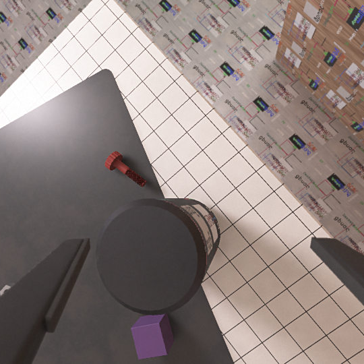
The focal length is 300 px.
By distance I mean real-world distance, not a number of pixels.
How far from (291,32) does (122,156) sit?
0.70 metres

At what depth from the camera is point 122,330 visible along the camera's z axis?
11.62 inches

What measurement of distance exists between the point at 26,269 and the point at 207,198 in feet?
0.69

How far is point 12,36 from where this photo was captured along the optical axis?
118.8cm

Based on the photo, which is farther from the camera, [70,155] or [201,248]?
[70,155]

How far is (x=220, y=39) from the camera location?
3.366 feet

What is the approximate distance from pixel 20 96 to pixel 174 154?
19.2 centimetres

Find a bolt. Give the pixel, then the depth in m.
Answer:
[125,169], 0.289 m

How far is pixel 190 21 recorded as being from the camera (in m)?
1.05

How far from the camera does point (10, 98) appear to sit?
0.34 metres

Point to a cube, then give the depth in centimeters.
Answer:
[152,335], 26.2 centimeters

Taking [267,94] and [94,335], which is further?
[267,94]

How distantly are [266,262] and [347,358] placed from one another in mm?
97

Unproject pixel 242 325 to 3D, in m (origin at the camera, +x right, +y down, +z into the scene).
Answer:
(0.054, 0.129, 0.276)

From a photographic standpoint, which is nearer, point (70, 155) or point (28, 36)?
point (70, 155)

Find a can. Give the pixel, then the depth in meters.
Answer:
(156,252), 0.168 meters

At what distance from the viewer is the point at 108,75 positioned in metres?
0.31

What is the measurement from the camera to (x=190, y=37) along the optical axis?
104.6 cm

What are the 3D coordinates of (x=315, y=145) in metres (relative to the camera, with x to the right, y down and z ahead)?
(0.405, -0.112, 0.954)

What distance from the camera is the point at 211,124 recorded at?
29.0 cm
